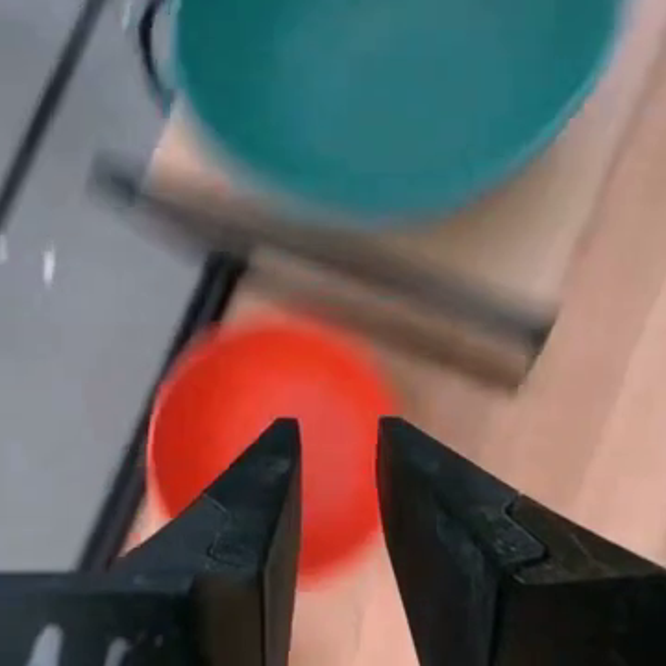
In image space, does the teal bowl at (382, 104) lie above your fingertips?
yes
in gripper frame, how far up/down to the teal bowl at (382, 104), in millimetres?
up by 62
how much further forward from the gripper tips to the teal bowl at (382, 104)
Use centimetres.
17.5
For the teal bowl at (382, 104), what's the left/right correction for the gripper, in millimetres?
right by 27
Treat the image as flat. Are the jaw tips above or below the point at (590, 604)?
above
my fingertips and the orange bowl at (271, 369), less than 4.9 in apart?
no
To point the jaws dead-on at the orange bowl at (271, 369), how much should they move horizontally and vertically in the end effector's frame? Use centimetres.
left by 2.6, then down by 9.9
